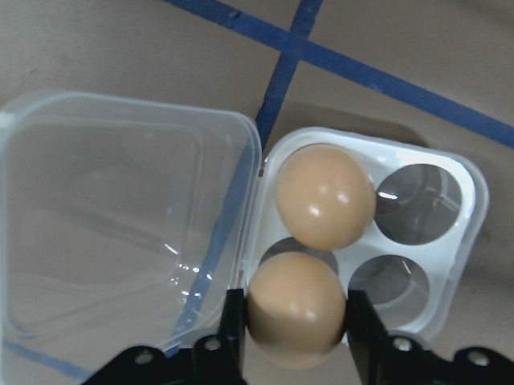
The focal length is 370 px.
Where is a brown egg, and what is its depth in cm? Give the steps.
Pixel: (296, 310)
Opposite edges: (296, 252), (296, 368)
Apparent span = 368 - 252 = 116 px
Physical span ≈ 4.4 cm
Distance from the camera = focal length * physical span / apparent span = 370 * 4.4 / 116 = 14.0 cm
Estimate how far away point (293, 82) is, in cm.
18.8
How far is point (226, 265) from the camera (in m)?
0.206
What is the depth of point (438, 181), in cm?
17.9
